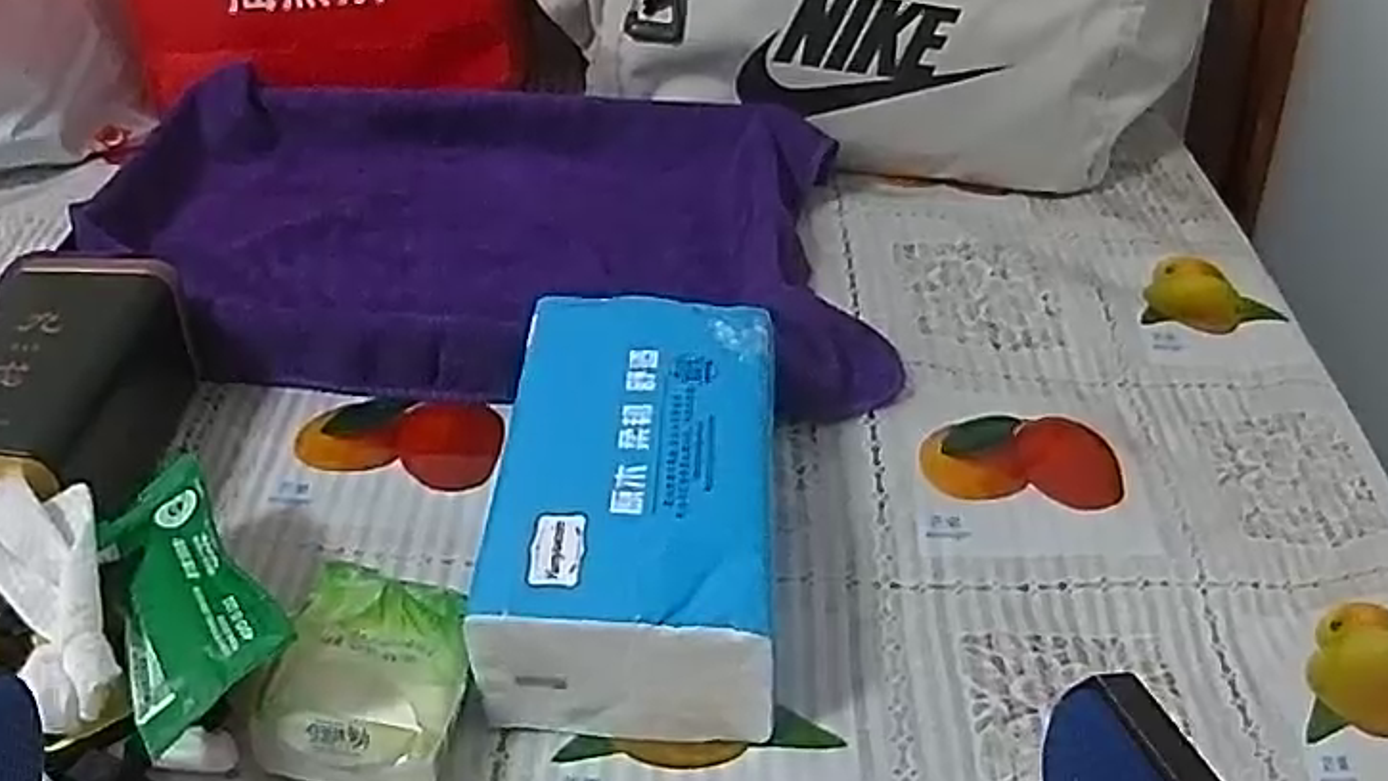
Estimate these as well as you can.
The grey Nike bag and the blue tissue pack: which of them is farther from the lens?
Of the grey Nike bag and the blue tissue pack, the one farther from the camera is the grey Nike bag.
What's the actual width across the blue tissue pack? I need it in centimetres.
The width of the blue tissue pack is 8.6 centimetres.
